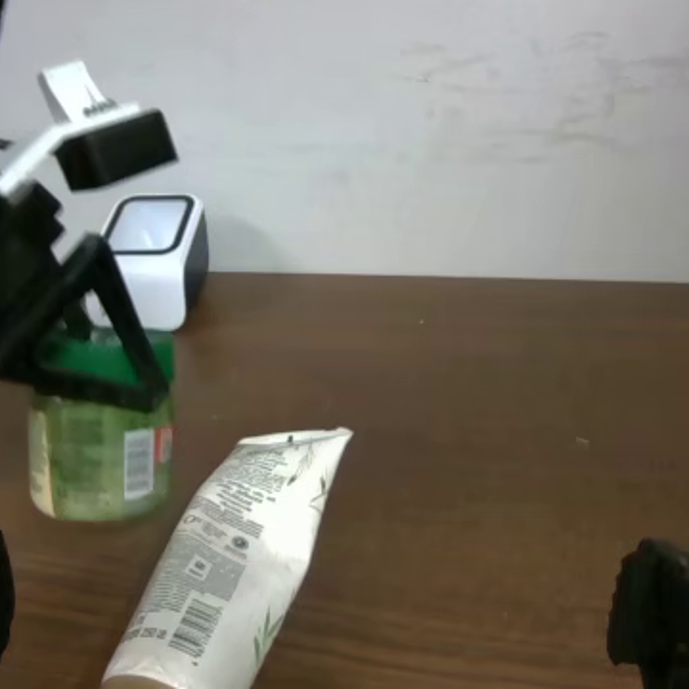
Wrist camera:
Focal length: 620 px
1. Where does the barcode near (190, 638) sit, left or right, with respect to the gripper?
Left
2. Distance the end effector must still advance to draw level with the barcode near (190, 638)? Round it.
0.09 m
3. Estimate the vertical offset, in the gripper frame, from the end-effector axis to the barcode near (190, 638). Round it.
0.12 m down
